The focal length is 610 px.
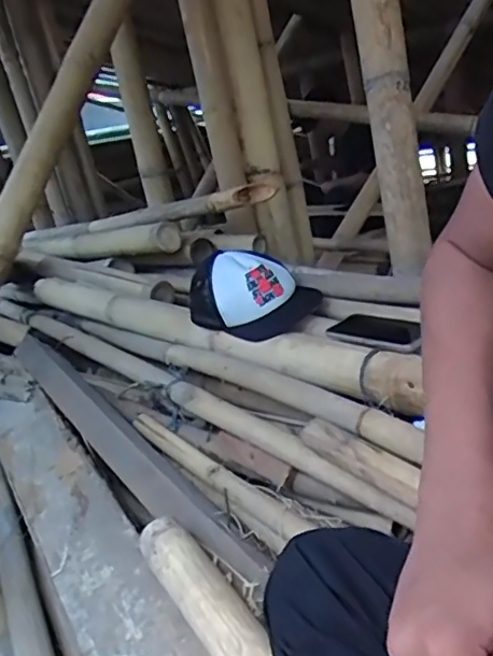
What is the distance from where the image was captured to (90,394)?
108.1cm

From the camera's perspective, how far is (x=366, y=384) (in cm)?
85.9

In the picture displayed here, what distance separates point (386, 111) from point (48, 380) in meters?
0.78

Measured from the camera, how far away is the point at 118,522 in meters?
0.77

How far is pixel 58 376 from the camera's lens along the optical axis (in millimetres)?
1101

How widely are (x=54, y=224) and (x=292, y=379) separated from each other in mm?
1418

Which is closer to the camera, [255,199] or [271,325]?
[271,325]

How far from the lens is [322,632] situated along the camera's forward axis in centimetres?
43.9

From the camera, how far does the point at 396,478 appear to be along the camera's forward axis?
0.67 metres

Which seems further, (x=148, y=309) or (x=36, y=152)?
(x=148, y=309)

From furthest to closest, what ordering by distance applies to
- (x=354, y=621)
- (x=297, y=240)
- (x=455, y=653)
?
(x=297, y=240) > (x=354, y=621) > (x=455, y=653)

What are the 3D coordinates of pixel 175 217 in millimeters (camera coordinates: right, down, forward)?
(-163, -256, 1403)

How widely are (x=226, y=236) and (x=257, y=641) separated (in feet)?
3.33

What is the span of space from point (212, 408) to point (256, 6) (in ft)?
3.02

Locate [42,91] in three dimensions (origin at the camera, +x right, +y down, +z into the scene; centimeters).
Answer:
(-66.6, -77.1, 195.7)

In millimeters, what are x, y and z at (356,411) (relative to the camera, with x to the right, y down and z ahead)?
(143, 108, 797)

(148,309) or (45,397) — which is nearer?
(45,397)

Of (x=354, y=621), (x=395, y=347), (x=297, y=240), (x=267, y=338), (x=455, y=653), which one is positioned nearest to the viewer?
(x=455, y=653)

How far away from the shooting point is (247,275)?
1.05 metres

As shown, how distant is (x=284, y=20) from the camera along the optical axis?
2.27 m

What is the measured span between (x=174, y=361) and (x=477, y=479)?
829 mm

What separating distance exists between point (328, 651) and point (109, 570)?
0.38 m

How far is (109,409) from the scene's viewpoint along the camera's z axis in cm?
106.3
